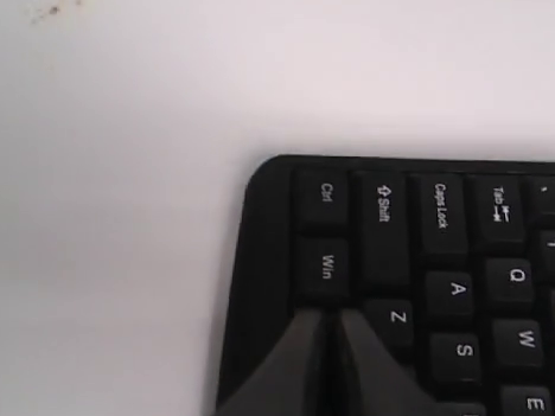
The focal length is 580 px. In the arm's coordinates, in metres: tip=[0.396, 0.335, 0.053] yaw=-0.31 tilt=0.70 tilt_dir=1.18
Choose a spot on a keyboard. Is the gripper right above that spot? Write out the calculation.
Keyboard: at (518, 283)
Going straight down, the gripper lands at: (307, 397)
Error right in the picture ≈ 0.064 m
Error up in the picture ≈ 0.033 m
Picture right, in the arm's axes = (cos(yaw), sin(yaw)) = (cos(-0.31), sin(-0.31)) = (0.952, -0.305)
Picture up, in the arm's axes = (-sin(yaw), cos(yaw)) = (0.305, 0.952)
Move = error right × picture right + error up × picture up = 0.064 × (0.952, -0.305) + 0.033 × (0.305, 0.952) = (0.071, 0.012) m
Target = tip + move = (0.396, 0.335) + (0.071, 0.012) = (0.467, 0.347) m
Distance to move = √(0.071² + 0.012²) = 0.072 m
Lined up (within 0.02 m)? 0.072 ≥ 0.02, so no
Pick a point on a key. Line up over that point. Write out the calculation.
Key: at (384, 253)
Going straight down, the gripper lands at: (307, 397)
Error right in the picture ≈ 0.022 m
Error up in the picture ≈ 0.042 m
Picture right, in the arm's axes = (cos(yaw), sin(yaw)) = (cos(-0.31), sin(-0.31)) = (0.952, -0.305)
Picture up, in the arm's axes = (-sin(yaw), cos(yaw)) = (0.305, 0.952)
Move = error right × picture right + error up × picture up = 0.022 × (0.952, -0.305) + 0.042 × (0.305, 0.952) = (0.034, 0.033) m
Target = tip + move = (0.396, 0.335) + (0.034, 0.033) = (0.430, 0.368) m
Distance to move = √(0.034² + 0.033²) = 0.047 m
Lined up before moving (within 0.02 m)? 0.047 ≥ 0.02, so no
